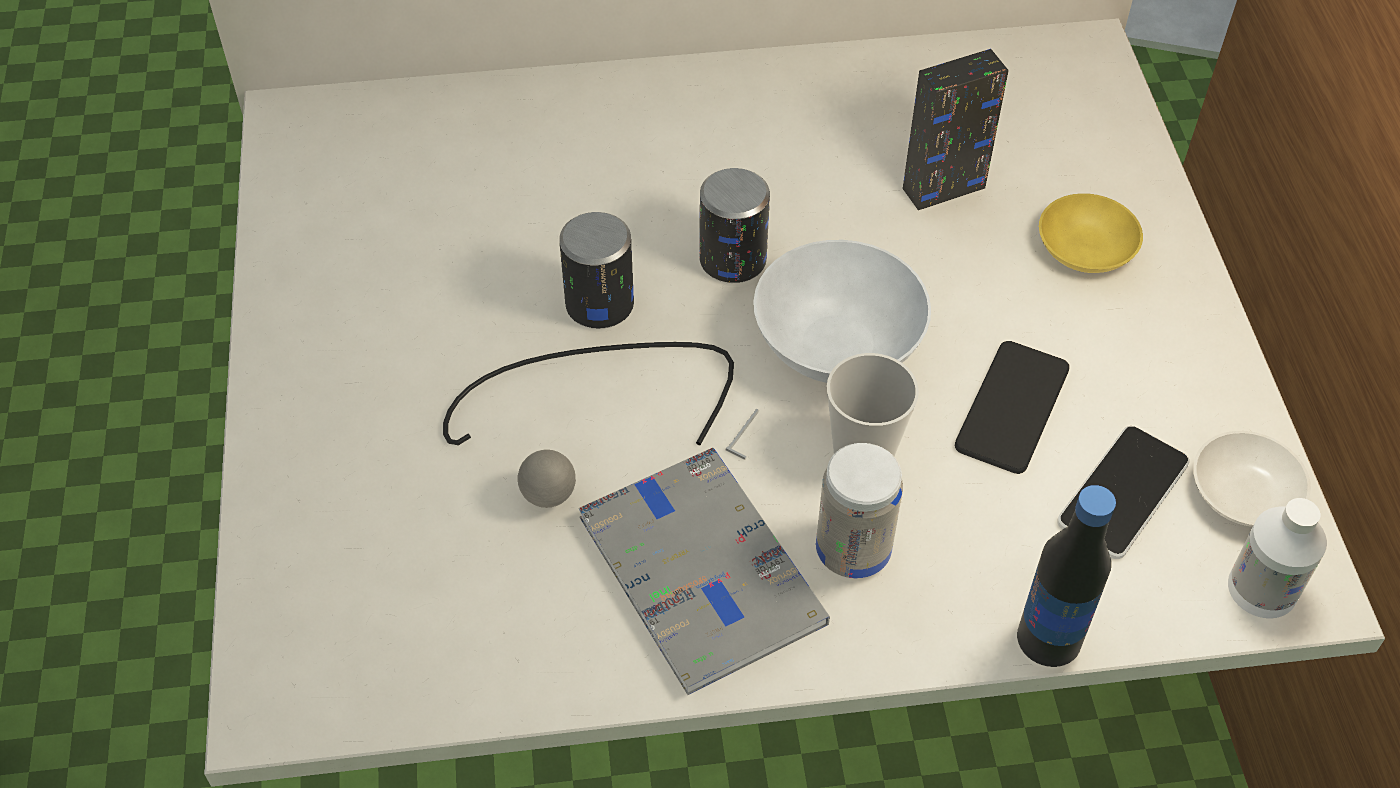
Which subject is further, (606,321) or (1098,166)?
(1098,166)

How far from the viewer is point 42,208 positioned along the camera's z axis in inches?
118.00

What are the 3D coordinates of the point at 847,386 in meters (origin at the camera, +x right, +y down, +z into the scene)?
(0.146, -0.007, 1.636)

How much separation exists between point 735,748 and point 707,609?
87.4cm

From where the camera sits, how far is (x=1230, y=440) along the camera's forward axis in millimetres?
1651

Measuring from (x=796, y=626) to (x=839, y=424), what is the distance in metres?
0.201

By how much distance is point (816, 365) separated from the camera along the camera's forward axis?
1.731 m

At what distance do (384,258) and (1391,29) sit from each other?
110.3cm

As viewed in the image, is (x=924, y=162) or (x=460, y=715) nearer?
(x=460, y=715)

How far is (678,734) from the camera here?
237.0 cm

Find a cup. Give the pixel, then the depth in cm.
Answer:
(870, 401), 165.9 cm

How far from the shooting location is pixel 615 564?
1.568 metres

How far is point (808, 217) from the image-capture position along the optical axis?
1.866m

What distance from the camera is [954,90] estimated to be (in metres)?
1.740

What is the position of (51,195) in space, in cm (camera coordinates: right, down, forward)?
(-118.5, -36.3, 301.7)

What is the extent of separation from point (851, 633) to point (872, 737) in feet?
2.869

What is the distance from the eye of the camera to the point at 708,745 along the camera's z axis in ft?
7.743

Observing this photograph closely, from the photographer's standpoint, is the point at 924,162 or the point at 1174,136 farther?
the point at 1174,136
